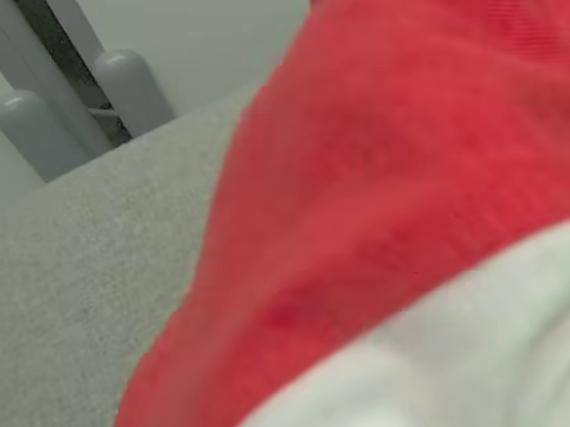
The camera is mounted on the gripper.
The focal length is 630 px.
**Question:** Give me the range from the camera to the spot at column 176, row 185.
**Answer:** about 26.2 cm

